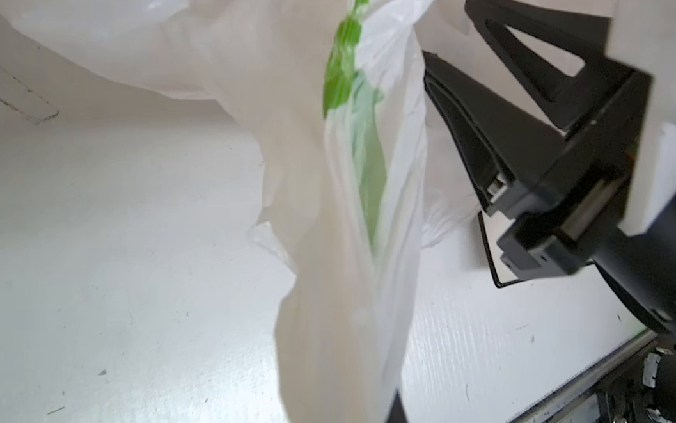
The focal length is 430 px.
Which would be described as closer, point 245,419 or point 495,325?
point 245,419

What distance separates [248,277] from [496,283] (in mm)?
199

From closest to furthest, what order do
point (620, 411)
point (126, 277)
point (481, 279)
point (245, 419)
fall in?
1. point (126, 277)
2. point (245, 419)
3. point (481, 279)
4. point (620, 411)

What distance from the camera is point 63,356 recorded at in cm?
22.2

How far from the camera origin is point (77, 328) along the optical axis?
22.5 cm

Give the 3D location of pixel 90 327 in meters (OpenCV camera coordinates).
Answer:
(-0.120, 0.051, 0.227)

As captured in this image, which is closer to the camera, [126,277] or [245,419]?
[126,277]

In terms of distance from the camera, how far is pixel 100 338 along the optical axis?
0.23 metres

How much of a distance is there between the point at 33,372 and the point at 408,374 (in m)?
0.22

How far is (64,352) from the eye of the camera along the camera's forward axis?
8.74 inches

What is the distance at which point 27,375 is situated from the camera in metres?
0.22

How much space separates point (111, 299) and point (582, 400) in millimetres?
413

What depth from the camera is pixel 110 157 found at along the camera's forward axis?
0.23 meters

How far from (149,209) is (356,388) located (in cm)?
19.1

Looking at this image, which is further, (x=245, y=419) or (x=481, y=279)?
(x=481, y=279)

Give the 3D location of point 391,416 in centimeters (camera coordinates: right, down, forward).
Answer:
(1.0, 3.5, 8.3)

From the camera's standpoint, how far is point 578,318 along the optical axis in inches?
16.26

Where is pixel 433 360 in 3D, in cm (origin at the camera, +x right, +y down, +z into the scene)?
(7.2, 10.2, 32.7)

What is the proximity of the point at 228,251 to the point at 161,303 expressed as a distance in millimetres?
42

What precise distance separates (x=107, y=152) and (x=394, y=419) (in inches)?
8.13

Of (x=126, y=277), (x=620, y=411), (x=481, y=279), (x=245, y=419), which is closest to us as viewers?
(x=126, y=277)

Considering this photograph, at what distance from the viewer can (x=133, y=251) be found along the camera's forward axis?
0.774 feet

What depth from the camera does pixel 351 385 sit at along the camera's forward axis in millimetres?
83
